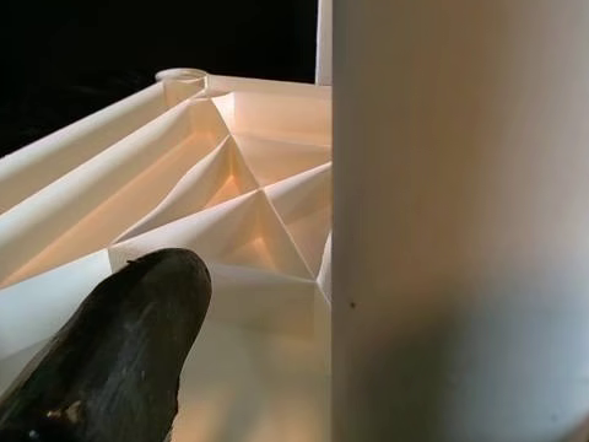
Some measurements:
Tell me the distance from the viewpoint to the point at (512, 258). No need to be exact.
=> Approx. 5 centimetres.
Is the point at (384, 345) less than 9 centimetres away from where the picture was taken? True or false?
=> True.
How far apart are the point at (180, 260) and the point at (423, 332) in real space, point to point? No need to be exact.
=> Approx. 5 centimetres.
